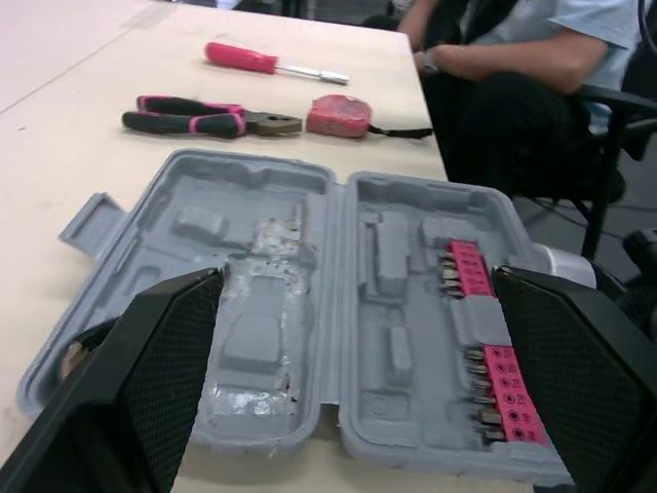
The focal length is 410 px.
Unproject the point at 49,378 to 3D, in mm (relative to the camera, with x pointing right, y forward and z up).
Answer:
(-112, 165, -55)

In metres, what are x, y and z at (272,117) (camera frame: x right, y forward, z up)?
(-0.047, 0.373, 0.117)

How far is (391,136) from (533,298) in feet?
1.094

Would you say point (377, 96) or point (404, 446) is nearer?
point (404, 446)

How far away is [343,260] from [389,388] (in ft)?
0.254

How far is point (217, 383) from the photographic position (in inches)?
7.11

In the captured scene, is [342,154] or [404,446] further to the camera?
[342,154]

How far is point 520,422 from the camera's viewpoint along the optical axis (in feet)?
0.555

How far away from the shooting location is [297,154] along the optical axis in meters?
0.352

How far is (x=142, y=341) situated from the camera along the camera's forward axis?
0.064 metres

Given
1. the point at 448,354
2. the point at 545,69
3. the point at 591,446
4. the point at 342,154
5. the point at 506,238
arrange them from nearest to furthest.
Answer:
the point at 591,446 → the point at 448,354 → the point at 506,238 → the point at 342,154 → the point at 545,69

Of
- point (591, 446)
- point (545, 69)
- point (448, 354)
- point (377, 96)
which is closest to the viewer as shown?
point (591, 446)

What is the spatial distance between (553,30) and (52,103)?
900 mm

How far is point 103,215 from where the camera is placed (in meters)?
0.222

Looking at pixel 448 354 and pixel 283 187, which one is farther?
pixel 283 187

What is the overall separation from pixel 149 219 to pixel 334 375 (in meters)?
0.149

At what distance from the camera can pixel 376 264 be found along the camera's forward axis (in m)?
0.235

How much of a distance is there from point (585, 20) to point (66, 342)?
967 mm

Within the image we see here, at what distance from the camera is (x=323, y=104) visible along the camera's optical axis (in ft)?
1.282

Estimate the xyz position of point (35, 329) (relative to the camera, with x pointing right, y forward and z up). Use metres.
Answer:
(-0.142, 0.199, -0.042)

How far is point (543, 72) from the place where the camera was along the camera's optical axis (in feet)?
2.573

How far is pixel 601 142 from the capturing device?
89.0 centimetres

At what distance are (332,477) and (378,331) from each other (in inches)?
2.80
